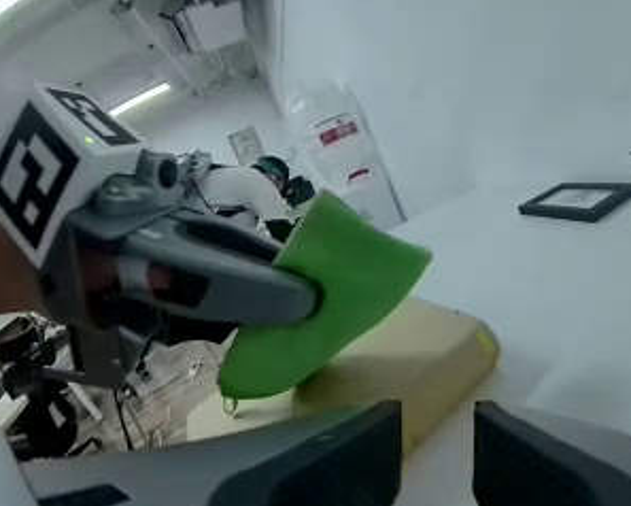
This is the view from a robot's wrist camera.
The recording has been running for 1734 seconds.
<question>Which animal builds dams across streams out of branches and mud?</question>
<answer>The beaver</answer>
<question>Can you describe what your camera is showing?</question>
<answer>A grey gripper with black-and-white square markers holds something soft and green near a beige object by a white surface, with a person and equipment in the room behind.</answer>
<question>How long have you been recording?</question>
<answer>1734 seconds</answer>
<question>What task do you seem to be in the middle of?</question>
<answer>Perhaps wiping or handling a cloth</answer>
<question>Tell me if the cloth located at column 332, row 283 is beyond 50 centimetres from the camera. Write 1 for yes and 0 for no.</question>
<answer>0</answer>
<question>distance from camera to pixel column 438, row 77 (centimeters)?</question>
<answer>Approximately 71.1 centimetres.</answer>
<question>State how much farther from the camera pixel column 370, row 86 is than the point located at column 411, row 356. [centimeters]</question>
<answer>Approximately 97.2 centimetres.</answer>
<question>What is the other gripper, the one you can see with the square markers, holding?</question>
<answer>A green, cloth-like piece</answer>
